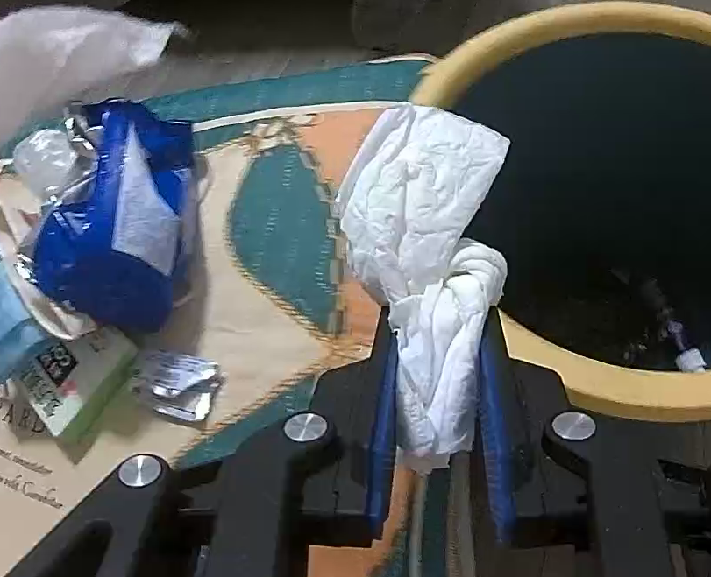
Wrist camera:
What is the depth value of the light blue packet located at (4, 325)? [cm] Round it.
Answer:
24 cm
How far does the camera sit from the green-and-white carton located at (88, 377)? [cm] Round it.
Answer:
26 cm
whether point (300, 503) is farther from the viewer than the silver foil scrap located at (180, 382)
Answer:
no
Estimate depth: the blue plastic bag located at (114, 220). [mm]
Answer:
239 mm
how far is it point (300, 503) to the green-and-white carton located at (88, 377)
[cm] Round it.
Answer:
23 cm
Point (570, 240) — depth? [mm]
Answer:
414 mm
